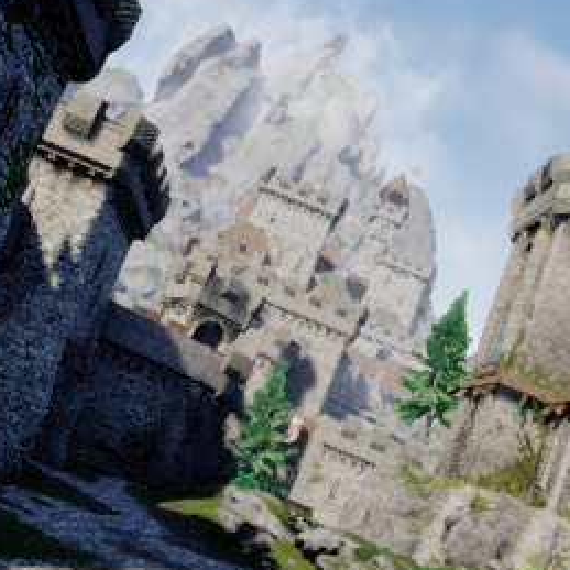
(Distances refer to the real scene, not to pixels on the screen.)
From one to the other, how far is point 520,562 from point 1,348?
26329 millimetres

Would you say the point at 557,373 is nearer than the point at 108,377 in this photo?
Yes

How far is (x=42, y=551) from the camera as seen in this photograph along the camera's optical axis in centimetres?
1902

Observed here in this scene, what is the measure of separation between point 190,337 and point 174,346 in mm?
5531

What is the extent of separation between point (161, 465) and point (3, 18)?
36.6 metres

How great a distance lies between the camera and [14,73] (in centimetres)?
1841

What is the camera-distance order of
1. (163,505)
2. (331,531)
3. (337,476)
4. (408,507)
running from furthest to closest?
(337,476), (408,507), (163,505), (331,531)

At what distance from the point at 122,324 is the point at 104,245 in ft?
42.8

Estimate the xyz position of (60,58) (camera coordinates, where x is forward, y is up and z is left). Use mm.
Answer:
(20740, 6679, 6773)

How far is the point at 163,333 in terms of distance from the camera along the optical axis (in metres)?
48.9

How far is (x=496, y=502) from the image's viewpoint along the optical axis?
3838 centimetres

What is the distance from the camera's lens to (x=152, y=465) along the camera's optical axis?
1894 inches

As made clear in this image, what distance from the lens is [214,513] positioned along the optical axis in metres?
38.2

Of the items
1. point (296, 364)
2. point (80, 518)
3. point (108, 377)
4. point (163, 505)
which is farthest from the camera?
point (296, 364)

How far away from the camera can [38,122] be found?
69.5 ft

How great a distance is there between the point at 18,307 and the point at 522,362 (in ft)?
89.5

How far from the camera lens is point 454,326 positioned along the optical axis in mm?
51467

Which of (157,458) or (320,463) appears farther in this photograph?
(320,463)

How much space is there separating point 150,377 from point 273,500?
47.0 feet

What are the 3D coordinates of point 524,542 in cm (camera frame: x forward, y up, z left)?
(3494, -1264, -1145)

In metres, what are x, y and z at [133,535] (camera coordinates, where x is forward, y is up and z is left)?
(26.47, -9.83, 6.02)

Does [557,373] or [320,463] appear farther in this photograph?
[320,463]

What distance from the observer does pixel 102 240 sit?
34381mm
